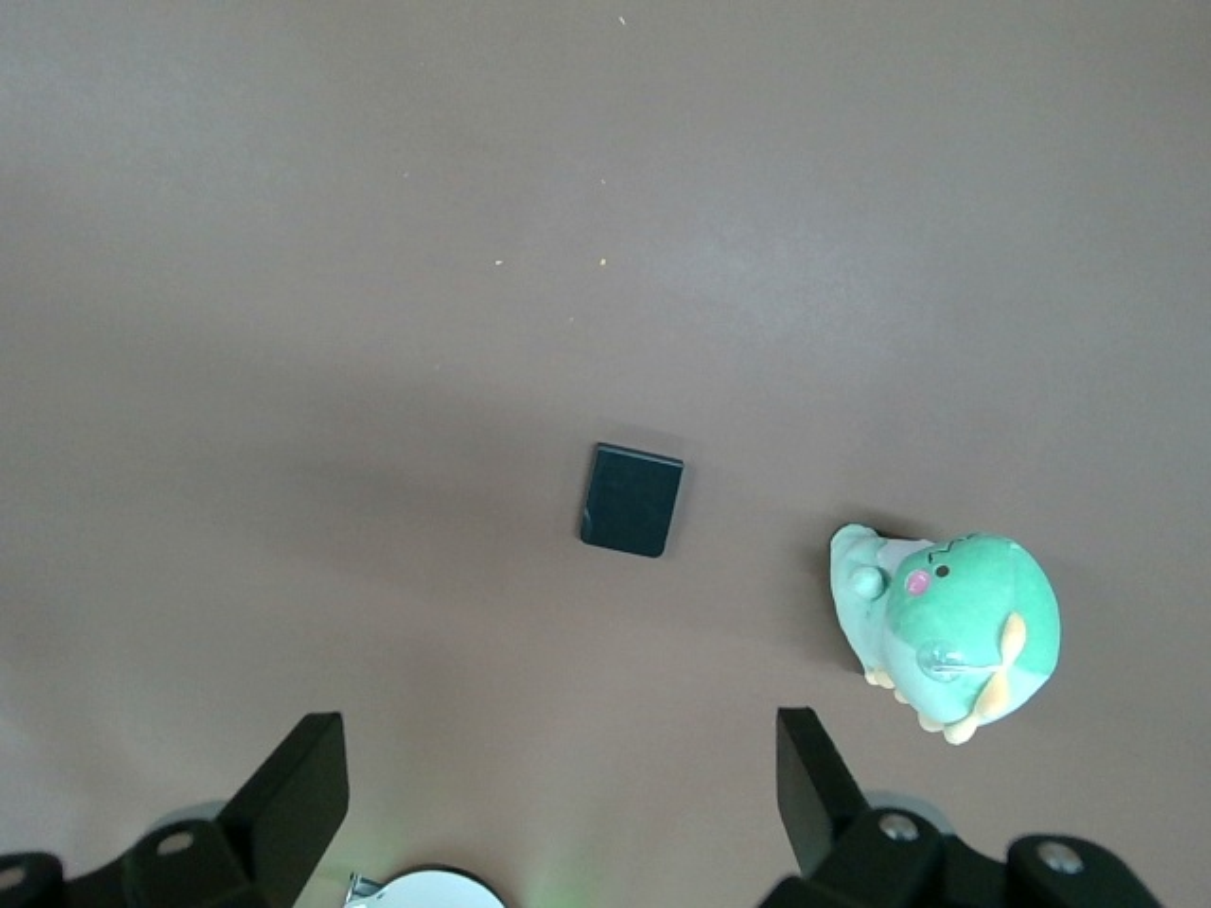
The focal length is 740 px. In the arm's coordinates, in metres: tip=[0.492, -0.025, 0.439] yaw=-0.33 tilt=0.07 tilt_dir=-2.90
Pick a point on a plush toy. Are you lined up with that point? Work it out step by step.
Plush toy: at (952, 623)
Spot straight below the gripper: (622, 448)
Gap right in the picture ≈ 0.203 m
Gap up in the picture ≈ -0.085 m
Picture right, in the arm's axes = (cos(yaw), sin(yaw)) = (cos(-0.33), sin(-0.33)) = (0.946, -0.324)
Picture up, in the arm's axes = (-sin(yaw), cos(yaw)) = (0.324, 0.946)
Move = gap right * picture right + gap up * picture up = 0.203 * (0.946, -0.324) + (-0.085) * (0.324, 0.946) = (0.164, -0.146) m
Target = tip + move = (0.492, -0.025) + (0.164, -0.146) = (0.656, -0.171) m
Distance to move = sqrt(0.164^2 + (-0.146)^2) = 0.220 m
Lined up (within 0.02 m)? 0.220 >= 0.02, so no
